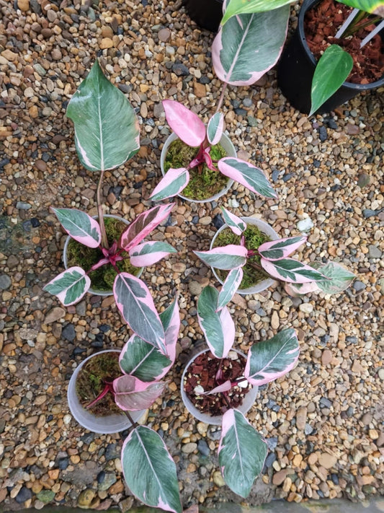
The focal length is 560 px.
distance camera the variegated leaf at (240, 452)
[mm] Number only. 700
please estimate depth for the nursery pot at (88, 416)
[mm] Number only. 767
Between the nursery pot at (88, 416) and the variegated leaf at (240, 452), how far is it (mm)? Number only. 216
The pink variegated leaf at (138, 309) to the point at (325, 136), how far (mm)? Number only. 470
